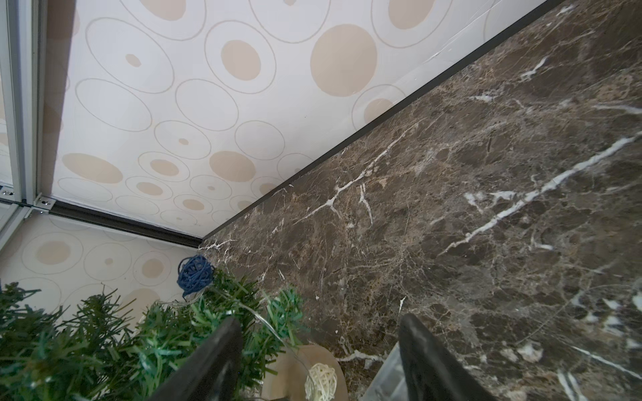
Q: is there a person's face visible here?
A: no, there isn't one
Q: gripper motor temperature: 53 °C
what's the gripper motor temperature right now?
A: the gripper motor is at 53 °c.
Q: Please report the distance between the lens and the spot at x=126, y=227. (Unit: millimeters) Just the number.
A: 697
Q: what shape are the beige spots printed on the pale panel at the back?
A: they're round, like circles or ovals.
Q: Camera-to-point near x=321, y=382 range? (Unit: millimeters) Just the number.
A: 194
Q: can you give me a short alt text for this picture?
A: a tilted view of a dark marbled surface with green foliage and a small blue bundle beside a patterned backdrop.
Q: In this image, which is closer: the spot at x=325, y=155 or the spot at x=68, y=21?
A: spot at x=68, y=21
